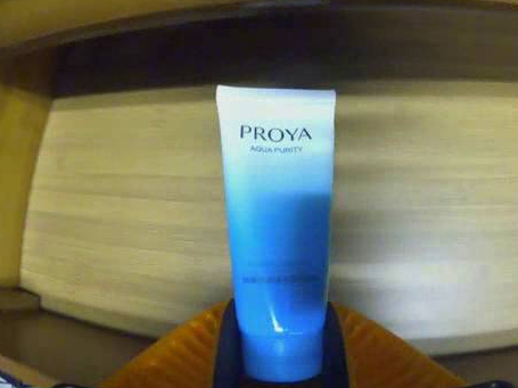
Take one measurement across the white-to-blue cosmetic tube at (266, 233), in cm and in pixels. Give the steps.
Actual size ≈ 3.2 cm
Opposite edges: (229, 233), (329, 235)
Apparent size = √((329 − 229)² + (235 − 233)²) = 100 px
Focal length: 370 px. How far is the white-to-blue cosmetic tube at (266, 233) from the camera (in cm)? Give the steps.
Distance from the camera = focal length × actual size ÷ apparent size = 370 × 3.2 ÷ 100 = 11.8 cm
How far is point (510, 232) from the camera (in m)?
0.211
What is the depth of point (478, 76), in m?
0.247
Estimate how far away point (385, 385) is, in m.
0.075
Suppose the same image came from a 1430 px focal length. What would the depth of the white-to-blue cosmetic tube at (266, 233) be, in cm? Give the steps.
Distance from the camera = focal length × actual size ÷ apparent size = 1430 × 3.2 ÷ 100 = 45.8 cm
